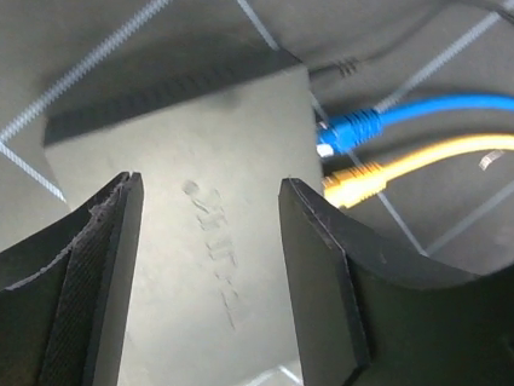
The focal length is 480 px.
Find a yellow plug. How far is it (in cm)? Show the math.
Location: (346, 188)
Opposite edges: (350, 169), (359, 201)
Span in the image = sqrt((359 - 350)**2 + (201 - 169)**2) = 33 px
Actual span ~ 1.5 cm
Distance from the camera = focal length * actual span / span in the image = 480 * 1.5 / 33 = 21.8 cm
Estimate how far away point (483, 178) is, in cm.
26.1
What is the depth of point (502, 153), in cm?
25.6
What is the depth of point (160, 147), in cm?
17.3
